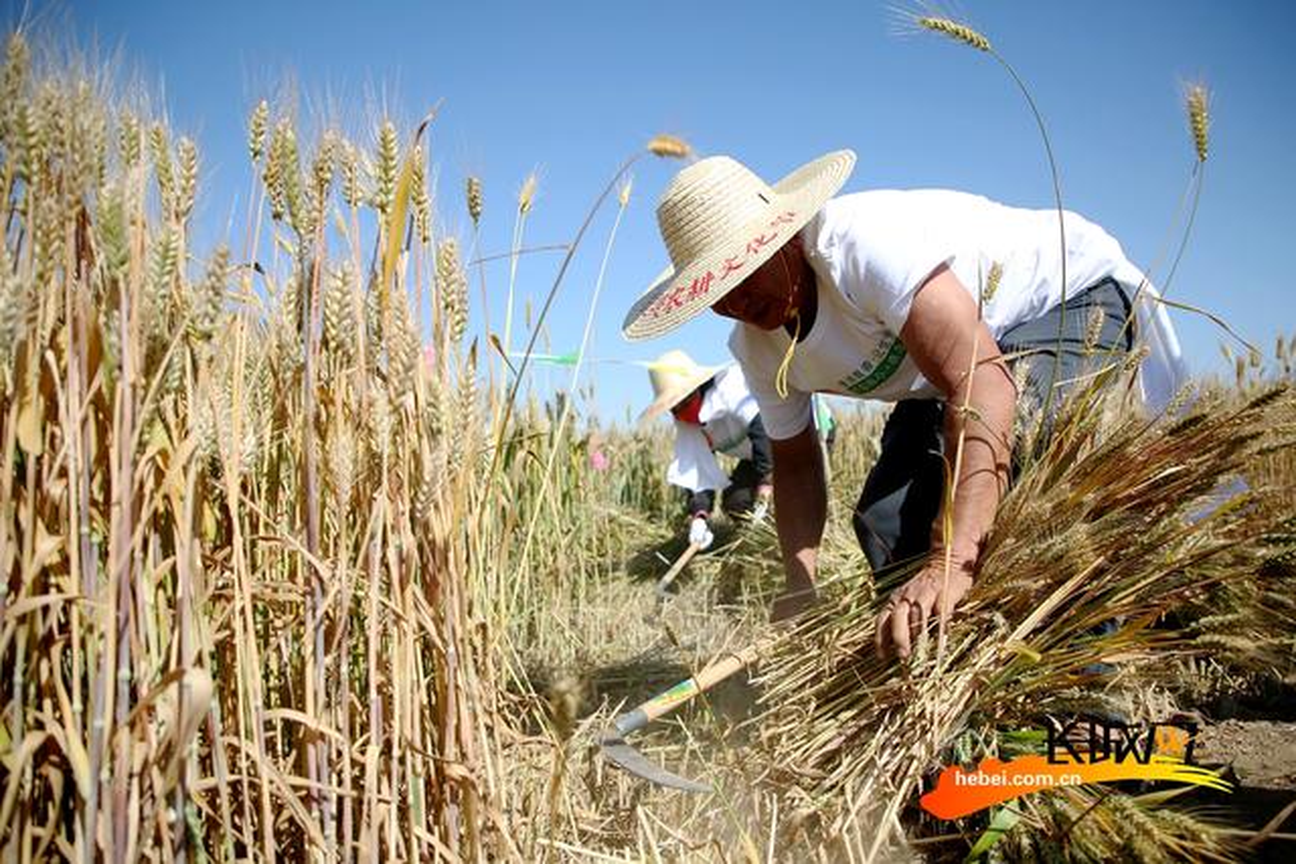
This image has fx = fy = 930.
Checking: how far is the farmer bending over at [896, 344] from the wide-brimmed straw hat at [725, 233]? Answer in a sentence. The distance is about 301 mm.
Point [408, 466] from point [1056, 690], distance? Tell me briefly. Roughly 855 mm in a straight line.
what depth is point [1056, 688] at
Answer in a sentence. I'd estimate 1177 mm.
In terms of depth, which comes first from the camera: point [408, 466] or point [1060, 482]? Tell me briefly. Point [408, 466], it seems.
